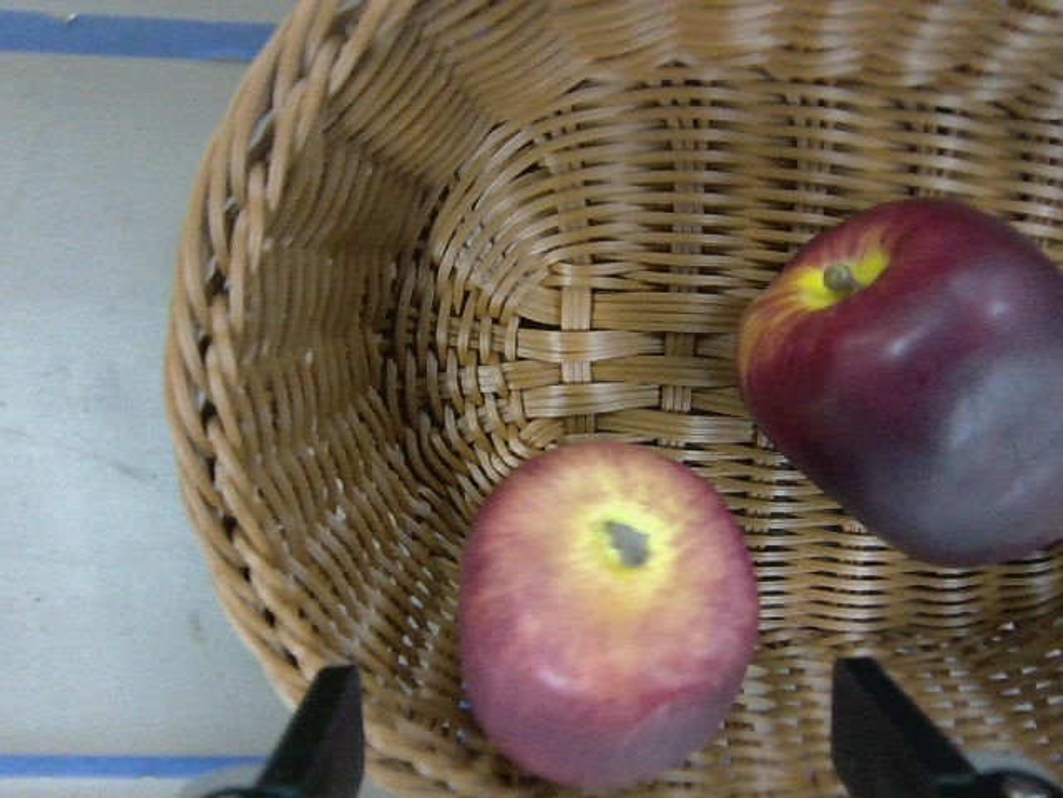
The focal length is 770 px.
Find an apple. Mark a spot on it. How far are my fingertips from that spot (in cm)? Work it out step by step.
Where the fingertips would meet: at (592, 679), depth: about 16.0 cm
Apple: at (607, 605), depth: about 16.4 cm
Forward = object depth - fingertip depth = 16.4 - 16.0 = 0.4 cm
Right of the fingertips: about 0.3 cm
Down from the fingertips: about -1.4 cm
Total distance = sqrt(forward^2 + right^2 + down^2) = sqrt(0.4^2 + 0.3^2 + (-1.4)^2) = 1.5 cm
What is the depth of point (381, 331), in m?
0.212
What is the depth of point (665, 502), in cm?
17.6
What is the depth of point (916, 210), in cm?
17.0
